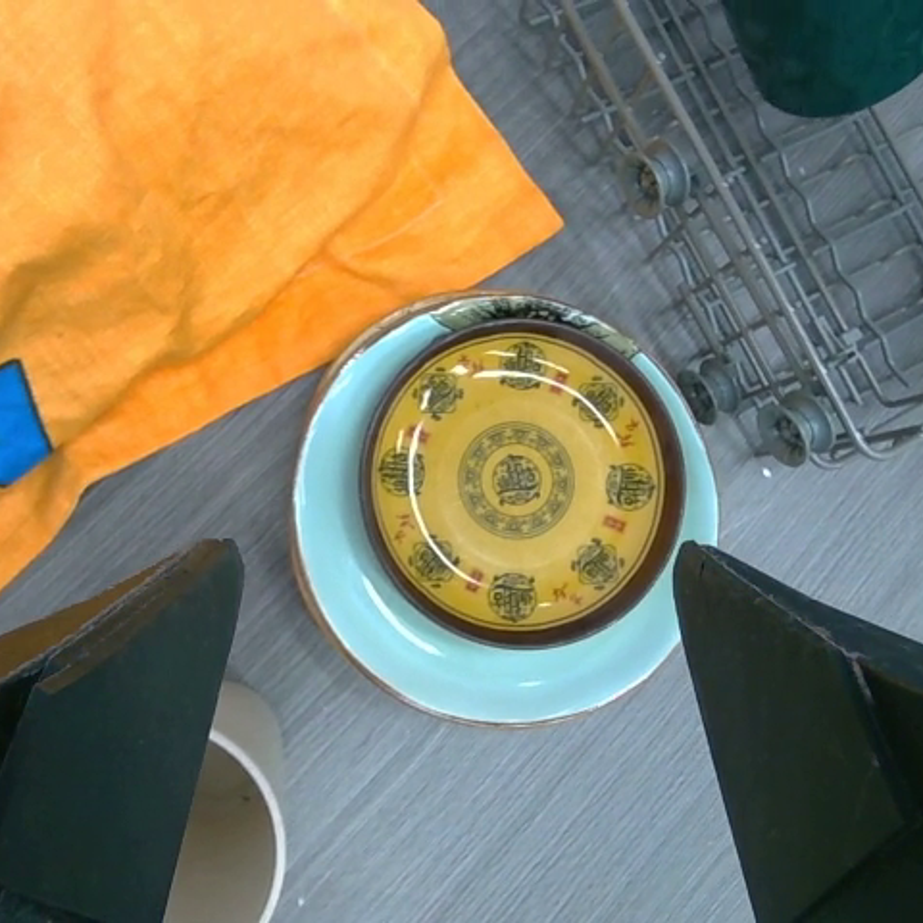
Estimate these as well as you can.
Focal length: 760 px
Give the beige cup's coordinates in the camera frame, in millimetres, with axes x right, y down, z forward.
[-94, 151, 293]
the fingertips are the origin. camera axes are x right, y down, z forward. where is the dark teal mug, in millimetres?
[152, -190, 167]
